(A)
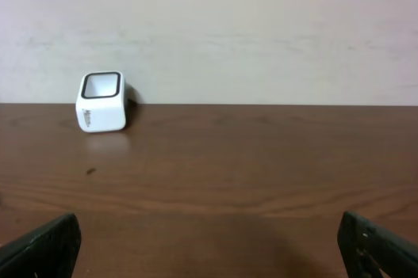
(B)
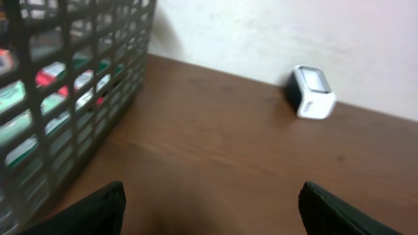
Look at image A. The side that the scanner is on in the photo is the left.
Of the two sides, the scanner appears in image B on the right.
